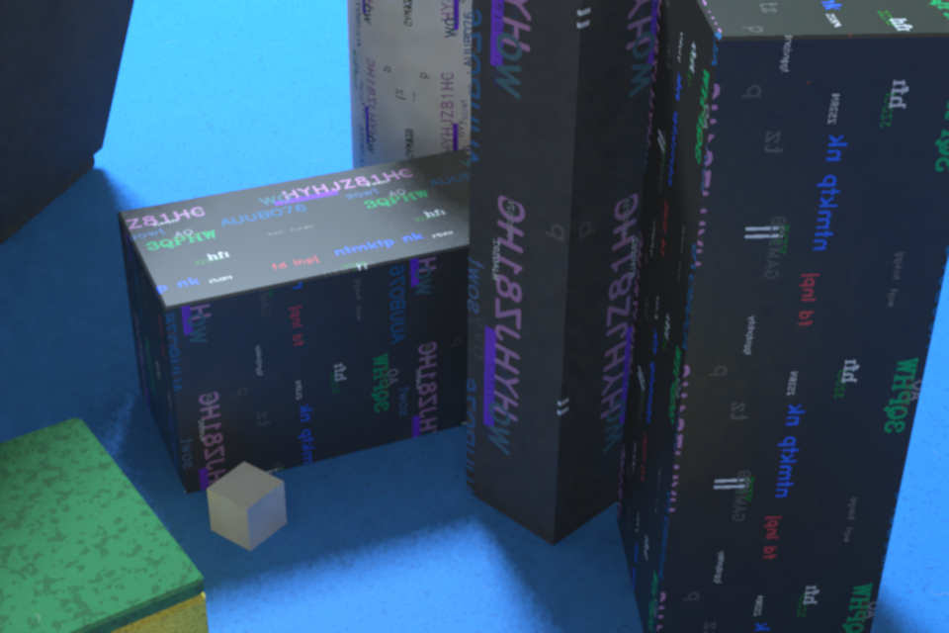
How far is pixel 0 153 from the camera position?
0.610 meters

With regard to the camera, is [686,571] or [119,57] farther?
[119,57]

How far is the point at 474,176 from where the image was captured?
45.3 cm

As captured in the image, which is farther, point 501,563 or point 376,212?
point 376,212

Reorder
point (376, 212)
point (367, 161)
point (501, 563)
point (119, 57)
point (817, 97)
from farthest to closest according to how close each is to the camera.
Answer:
1. point (119, 57)
2. point (367, 161)
3. point (376, 212)
4. point (501, 563)
5. point (817, 97)

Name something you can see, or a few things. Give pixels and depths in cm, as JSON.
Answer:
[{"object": "cube", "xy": [247, 505], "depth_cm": 48.4}]

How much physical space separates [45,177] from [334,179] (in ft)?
0.593

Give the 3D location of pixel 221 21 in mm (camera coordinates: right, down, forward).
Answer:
(-144, -168, 873)

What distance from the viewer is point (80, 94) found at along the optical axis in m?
0.660

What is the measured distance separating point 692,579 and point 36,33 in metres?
0.334

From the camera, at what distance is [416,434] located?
0.543 meters

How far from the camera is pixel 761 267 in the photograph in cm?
37.5

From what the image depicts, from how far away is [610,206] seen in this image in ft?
1.451

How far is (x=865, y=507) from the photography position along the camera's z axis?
0.420m

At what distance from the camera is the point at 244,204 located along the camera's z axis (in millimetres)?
533

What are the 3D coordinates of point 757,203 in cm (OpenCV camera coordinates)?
(6.8, -2.7, 36.6)

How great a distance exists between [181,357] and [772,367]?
0.638 ft

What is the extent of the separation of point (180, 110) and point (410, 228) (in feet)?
0.959
